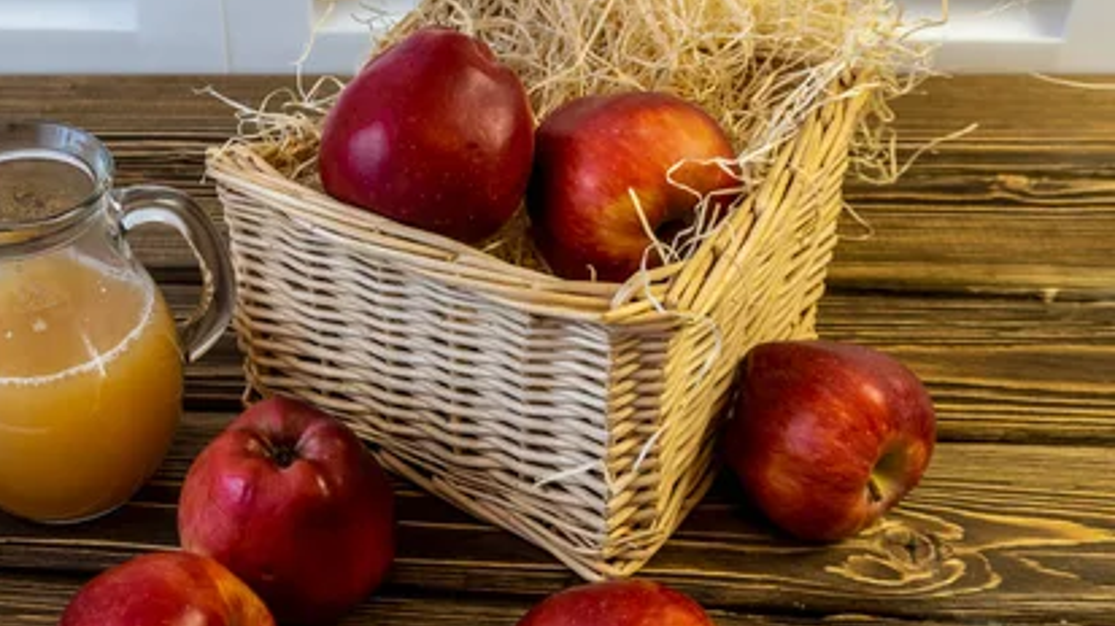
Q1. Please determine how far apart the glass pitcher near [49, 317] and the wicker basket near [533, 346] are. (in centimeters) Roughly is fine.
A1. 16 cm.

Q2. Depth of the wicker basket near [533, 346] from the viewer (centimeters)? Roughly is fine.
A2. 72 cm.

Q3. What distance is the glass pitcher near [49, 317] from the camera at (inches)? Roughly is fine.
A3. 30 in.

